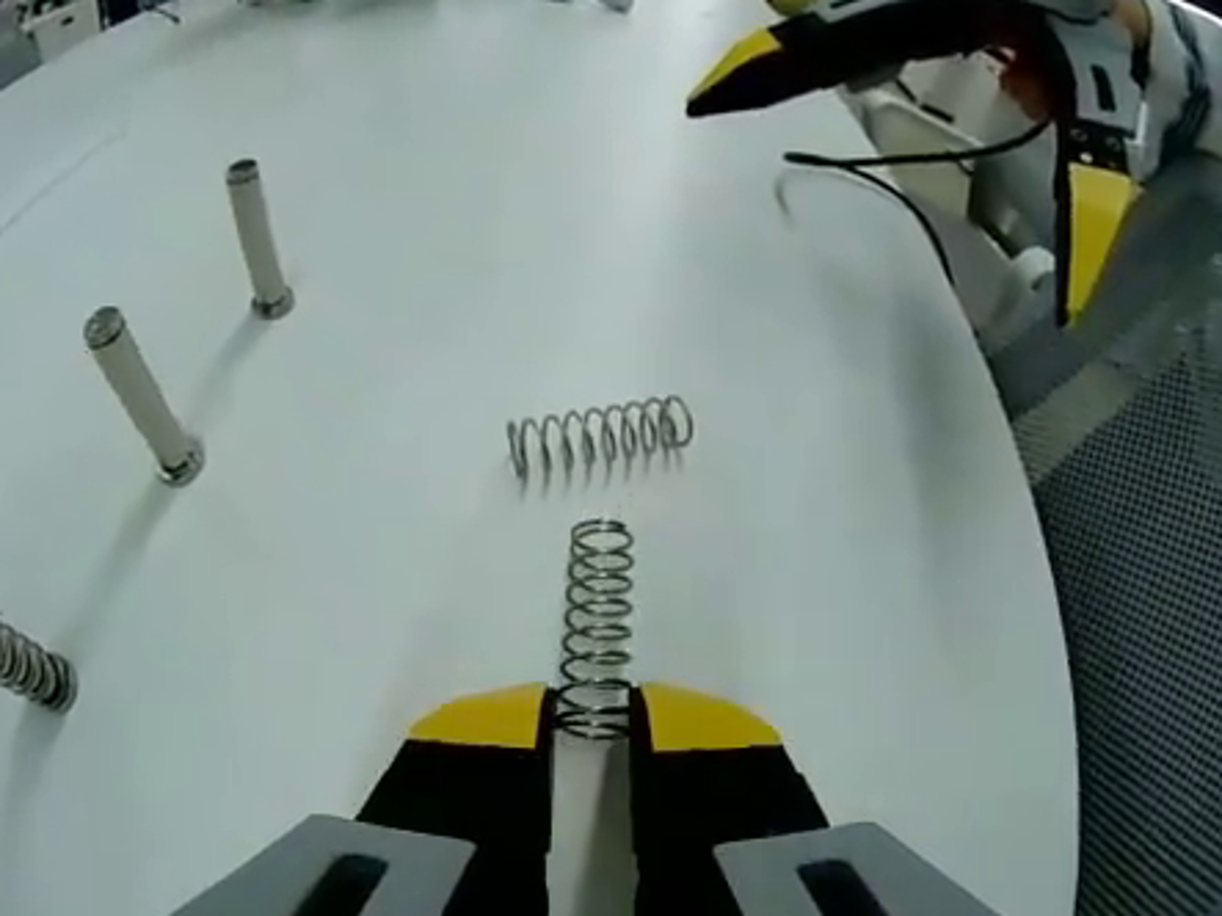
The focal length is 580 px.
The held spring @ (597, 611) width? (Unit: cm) 1.7cm
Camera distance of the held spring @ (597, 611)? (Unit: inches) 5.5in
